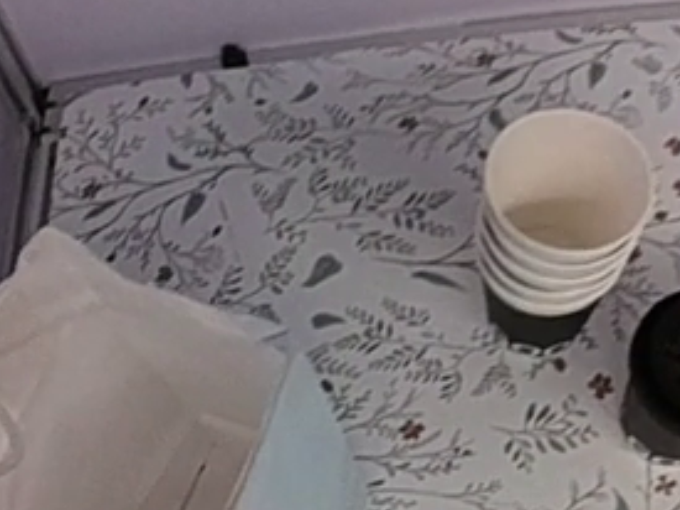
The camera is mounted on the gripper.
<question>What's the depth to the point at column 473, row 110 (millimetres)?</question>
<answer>657 millimetres</answer>
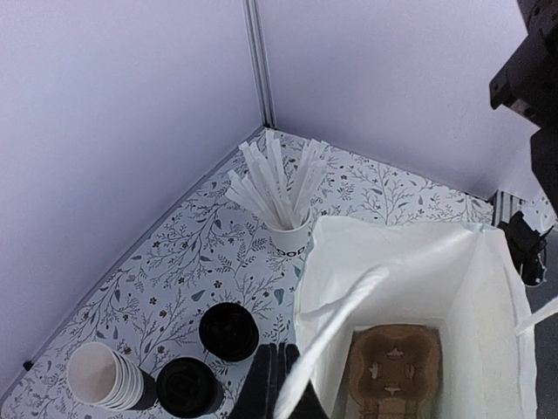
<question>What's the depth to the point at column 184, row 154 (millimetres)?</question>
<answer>717 millimetres</answer>
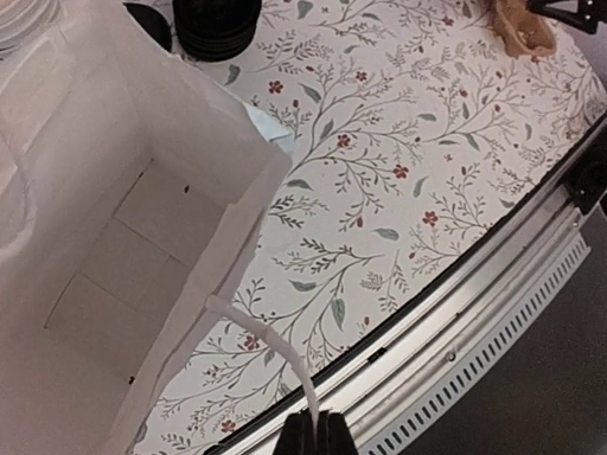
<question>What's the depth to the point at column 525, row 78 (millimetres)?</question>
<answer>511 millimetres</answer>
